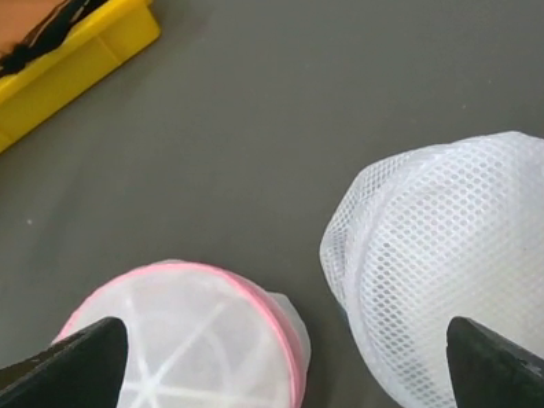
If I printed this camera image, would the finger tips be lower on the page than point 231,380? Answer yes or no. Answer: No
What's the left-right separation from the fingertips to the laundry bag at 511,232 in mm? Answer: Right: 104mm
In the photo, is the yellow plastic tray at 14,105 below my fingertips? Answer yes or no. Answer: No
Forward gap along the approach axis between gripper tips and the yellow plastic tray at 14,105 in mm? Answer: 321mm
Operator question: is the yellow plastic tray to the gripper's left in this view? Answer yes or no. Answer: Yes
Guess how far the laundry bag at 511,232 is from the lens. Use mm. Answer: 252mm
